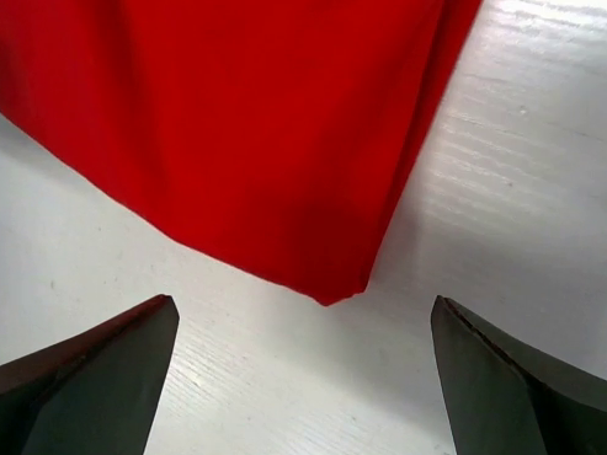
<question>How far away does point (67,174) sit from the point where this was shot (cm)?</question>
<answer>27.5 cm</answer>
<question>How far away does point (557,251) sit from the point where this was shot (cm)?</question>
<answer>15.2 cm</answer>
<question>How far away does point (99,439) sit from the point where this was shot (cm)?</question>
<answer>9.7 cm</answer>
